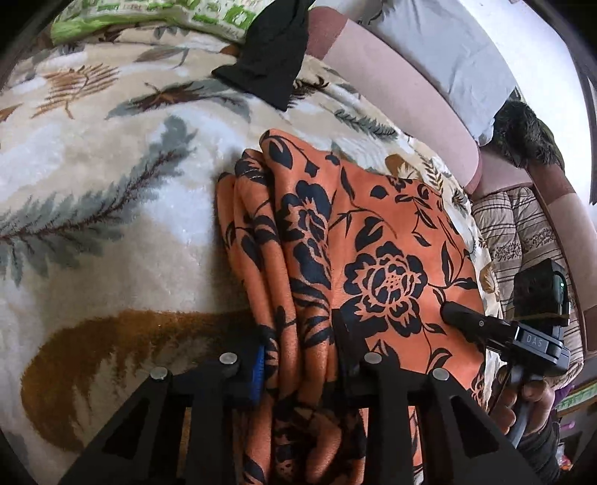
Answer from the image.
Tell me if the spot at pixel (308, 187) is farther away than the spot at pixel (341, 155). Return a boolean.
False
What depth does the camera see the spot at pixel (320, 73) at in centimeters? Leave out the unit.
35.6
The spot at pixel (402, 210) — depth in centimeters? Leave out the unit.
18.4
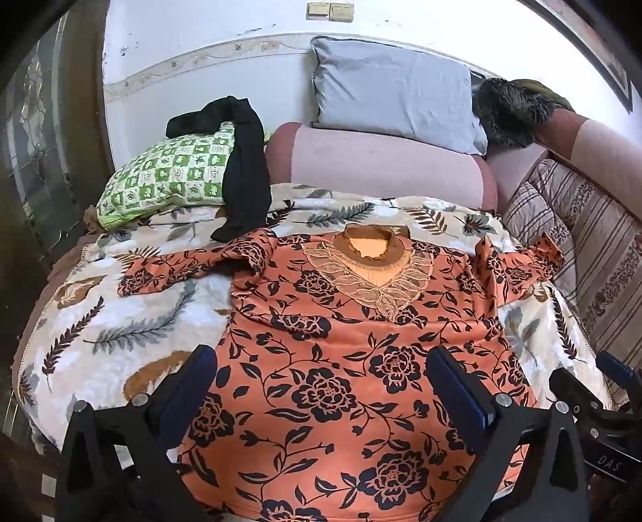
Tell me if the spot at pixel (190, 309) is farther away than the spot at pixel (168, 203). Return a boolean.
False
What depth does the camera see the spot at pixel (498, 153) at in centimeters? Leave out the unit.
70.3
The spot at pixel (407, 140) — depth in centimeters? Leave out the unit.
68.8
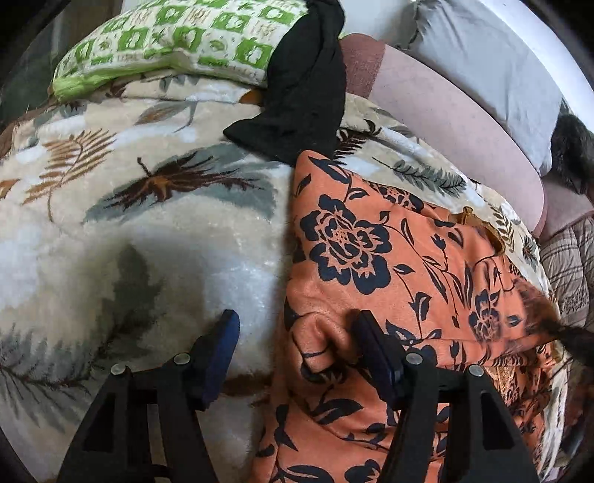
What depth does the camera see the spot at pixel (316, 240) at in centimeters? Leave out the unit.
13.4
The spot at pixel (207, 424) — depth in centimeters? Leave out the unit.
8.0
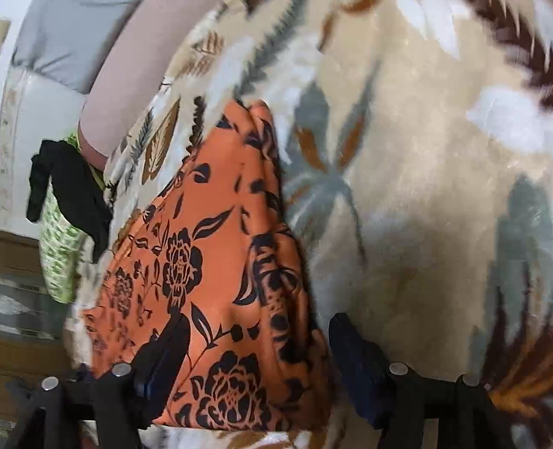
What depth does the camera see the spot at pixel (358, 363) at in centimeters? Leave out the unit.
7.8
The spot at pixel (328, 127) — depth in centimeters? Leave out the unit.
17.0
